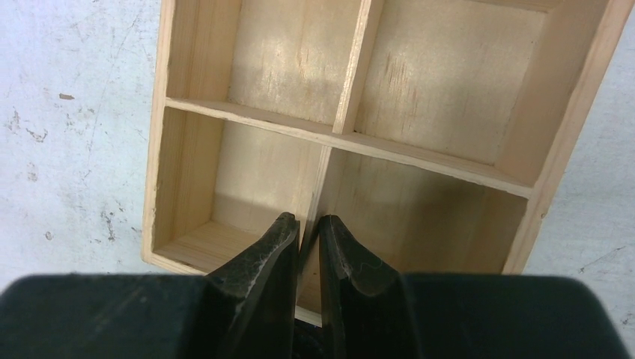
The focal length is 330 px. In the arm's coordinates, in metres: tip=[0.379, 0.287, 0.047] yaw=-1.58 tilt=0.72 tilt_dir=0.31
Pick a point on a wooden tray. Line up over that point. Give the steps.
Wooden tray: pixel (386, 114)
Spot straight below the gripper: (326, 199)
Gap right in the picture ≈ 0.032 m
Gap up in the picture ≈ 0.047 m
Picture right, in the arm's axes = (cos(yaw), sin(yaw)) = (cos(-1.58), sin(-1.58)) = (-0.009, -1.000)
Picture up, in the arm's axes = (-sin(yaw), cos(yaw)) = (1.000, -0.009)
Move = gap right × picture right + gap up × picture up = 0.032 × (-0.009, -1.000) + 0.047 × (1.000, -0.009) = (0.047, -0.032) m
New position = tip + move = (0.379, 0.287) + (0.047, -0.032) = (0.426, 0.255) m
Length of the move = √(0.047² + (-0.032)²) = 0.057 m
Already lined up (within 0.02 m)? 0.057 ≥ 0.02, so no
